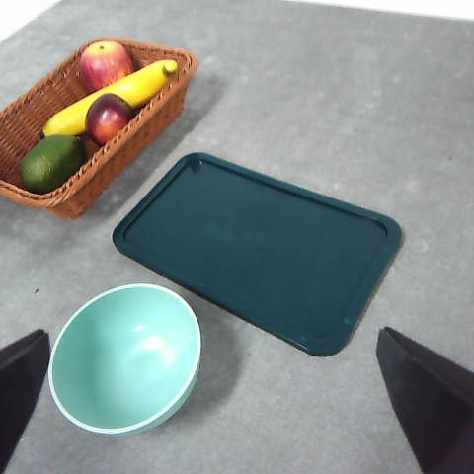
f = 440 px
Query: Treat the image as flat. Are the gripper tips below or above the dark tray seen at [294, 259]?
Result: Below.
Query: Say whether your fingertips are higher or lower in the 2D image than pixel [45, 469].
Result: Higher.
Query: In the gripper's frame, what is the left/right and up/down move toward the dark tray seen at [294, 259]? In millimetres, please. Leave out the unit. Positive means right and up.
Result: [+78, -104]
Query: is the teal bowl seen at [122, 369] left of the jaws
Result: Yes.
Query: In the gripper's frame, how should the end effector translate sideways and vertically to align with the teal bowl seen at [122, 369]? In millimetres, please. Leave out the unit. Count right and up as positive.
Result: [-79, -177]
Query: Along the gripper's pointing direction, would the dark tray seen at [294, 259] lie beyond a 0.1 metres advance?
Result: Yes.
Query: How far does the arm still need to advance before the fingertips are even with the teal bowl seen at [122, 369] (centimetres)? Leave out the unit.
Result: 21.5
